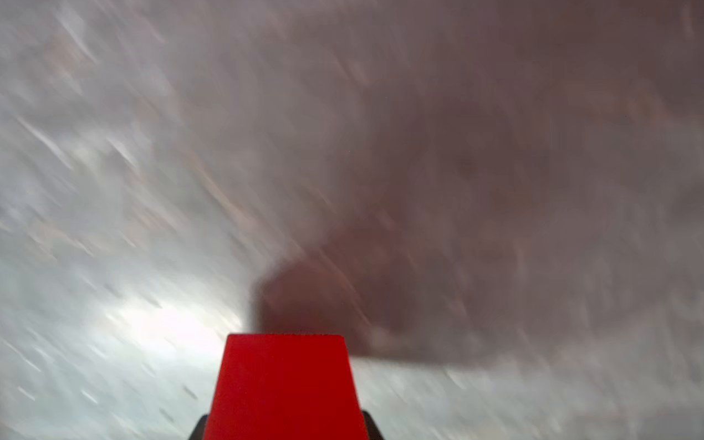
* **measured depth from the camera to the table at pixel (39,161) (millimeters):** 93
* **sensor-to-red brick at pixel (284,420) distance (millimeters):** 75
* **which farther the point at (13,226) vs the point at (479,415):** point at (479,415)
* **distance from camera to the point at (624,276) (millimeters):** 117
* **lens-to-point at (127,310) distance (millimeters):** 106
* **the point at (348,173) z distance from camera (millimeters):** 103
